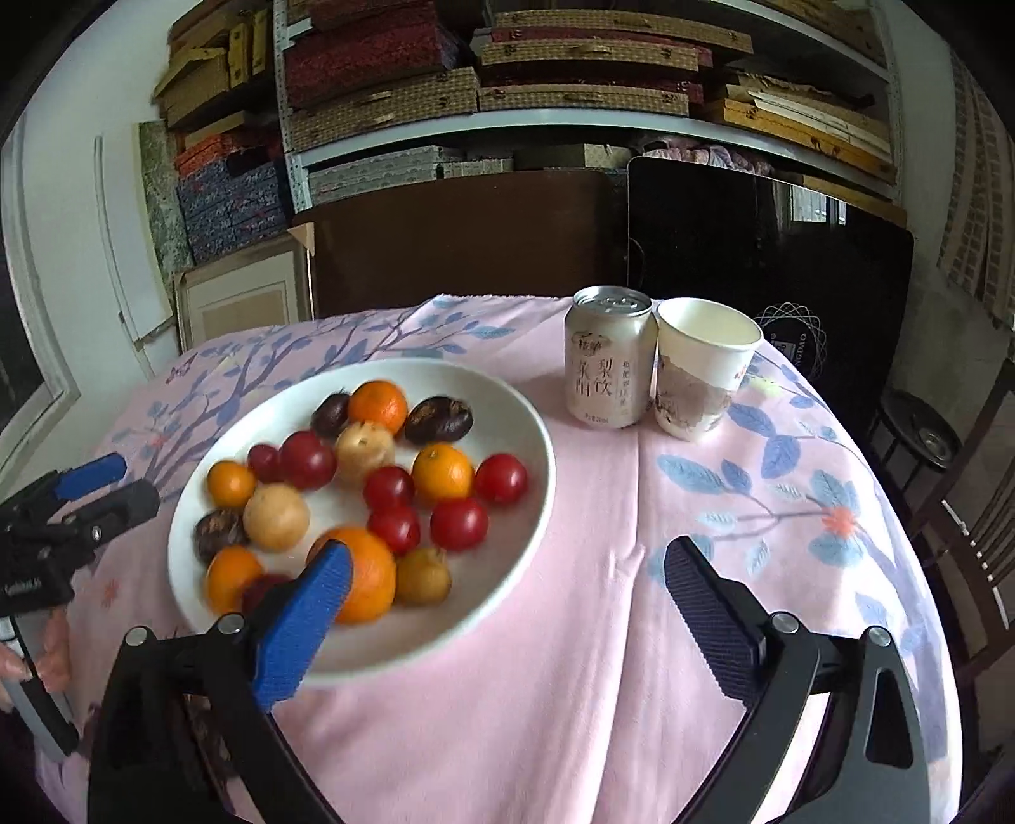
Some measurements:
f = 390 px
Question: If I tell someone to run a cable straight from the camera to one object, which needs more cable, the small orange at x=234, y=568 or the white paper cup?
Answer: the white paper cup

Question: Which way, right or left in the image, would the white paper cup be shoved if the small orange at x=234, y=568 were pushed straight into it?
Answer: right

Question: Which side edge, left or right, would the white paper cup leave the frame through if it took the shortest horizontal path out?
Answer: right

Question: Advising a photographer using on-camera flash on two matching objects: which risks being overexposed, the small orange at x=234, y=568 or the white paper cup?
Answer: the small orange

